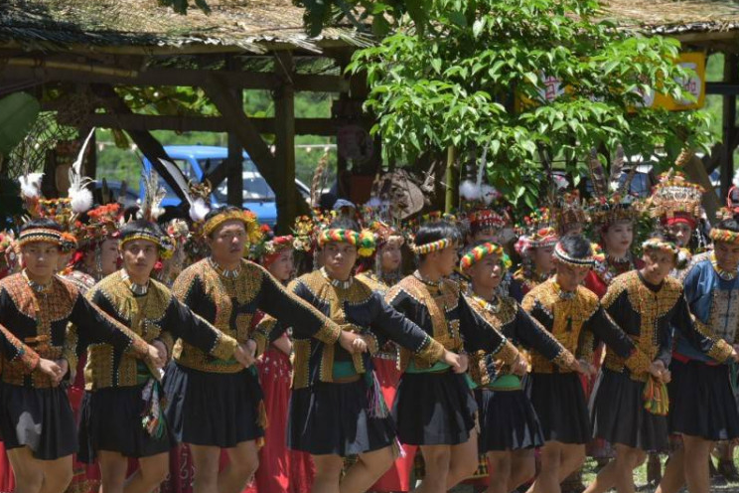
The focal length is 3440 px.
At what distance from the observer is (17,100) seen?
76.4ft

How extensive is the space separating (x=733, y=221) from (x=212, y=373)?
3761mm

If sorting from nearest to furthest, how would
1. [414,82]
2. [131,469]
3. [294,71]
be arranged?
[131,469] < [414,82] < [294,71]

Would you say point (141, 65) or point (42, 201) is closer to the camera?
point (42, 201)

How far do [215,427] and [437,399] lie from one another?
134cm

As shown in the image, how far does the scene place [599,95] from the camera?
24991 mm

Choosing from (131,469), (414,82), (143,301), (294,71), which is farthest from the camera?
(294,71)

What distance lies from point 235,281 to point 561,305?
2.44 metres

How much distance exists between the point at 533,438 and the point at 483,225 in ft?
5.46

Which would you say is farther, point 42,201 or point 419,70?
point 419,70

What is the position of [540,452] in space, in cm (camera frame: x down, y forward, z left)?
(122, 2036, -101)

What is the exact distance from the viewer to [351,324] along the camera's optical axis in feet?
59.2

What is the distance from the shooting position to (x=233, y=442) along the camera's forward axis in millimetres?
17602

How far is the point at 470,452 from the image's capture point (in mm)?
18434

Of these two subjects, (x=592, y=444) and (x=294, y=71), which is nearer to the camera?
(x=592, y=444)

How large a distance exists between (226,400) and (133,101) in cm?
2155

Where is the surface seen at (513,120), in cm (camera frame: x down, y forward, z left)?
(-89, 2455, -102)

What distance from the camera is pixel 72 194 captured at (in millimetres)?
19201

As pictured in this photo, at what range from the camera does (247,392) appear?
17.8 meters

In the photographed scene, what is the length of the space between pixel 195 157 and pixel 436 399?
4839cm

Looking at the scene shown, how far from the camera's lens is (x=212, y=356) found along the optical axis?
1758 centimetres

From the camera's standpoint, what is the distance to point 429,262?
1843 centimetres

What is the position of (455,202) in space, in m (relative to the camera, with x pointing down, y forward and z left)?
(-0.33, 25.91, -0.65)
